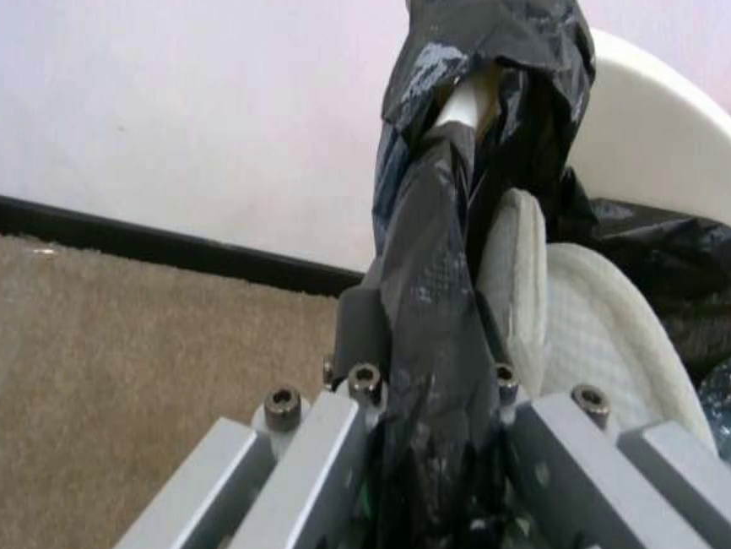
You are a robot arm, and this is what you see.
I want to know how far the black liner at [435, 300] is from the camera. Use millimetres. Roughly is fine. Number only.
99
What is the distance between the camera and the spot at pixel [370, 68] (millimetres)? Roughly is fine. Number only.
514
I want to know how far the spot at pixel [313, 52] is from the camera. Use millimetres. Roughly is fine. Number only.
496
Give the depth of the spot at pixel [22, 302] relative to the camera. Use millimetres. Roughly is fine. Number only.
546
What's the depth to the spot at pixel [668, 459] (millimetres)? Roughly is fine. Number only.
74
Estimate the camera's range to the spot at pixel [343, 167]. Use millimetres. Roughly is fine. Number only.
598
